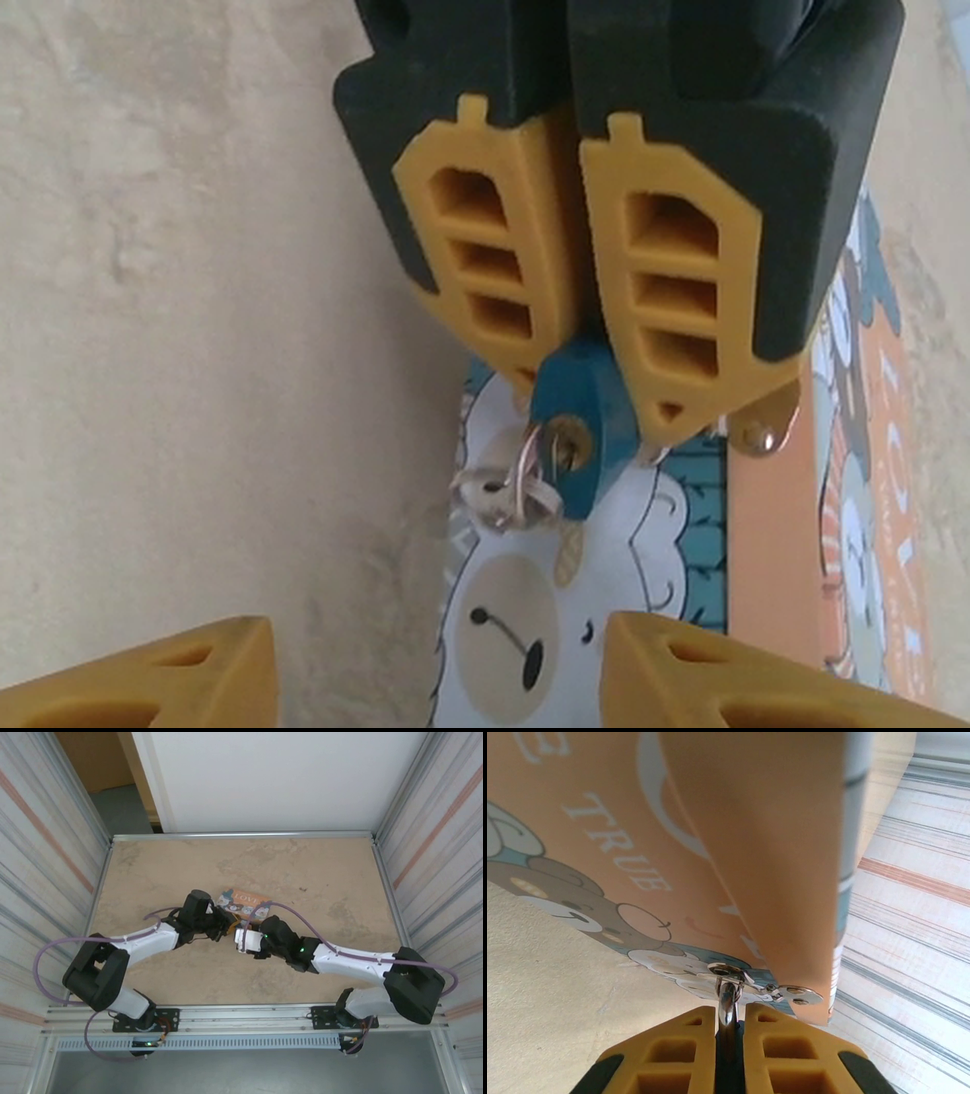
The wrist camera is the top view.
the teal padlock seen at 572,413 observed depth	116 millimetres
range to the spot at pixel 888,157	437 millimetres
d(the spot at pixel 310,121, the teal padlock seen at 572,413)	149 millimetres
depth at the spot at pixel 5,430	164 millimetres
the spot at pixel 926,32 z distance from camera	510 millimetres
